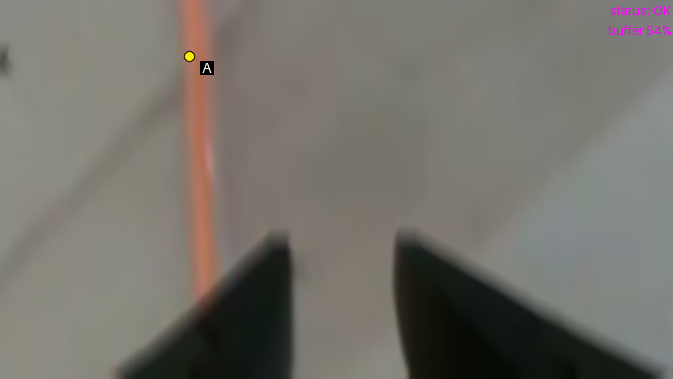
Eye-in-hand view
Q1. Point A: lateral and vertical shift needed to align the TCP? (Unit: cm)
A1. 3.6 left, 2.4 up

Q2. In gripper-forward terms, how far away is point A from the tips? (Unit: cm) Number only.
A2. 6.8

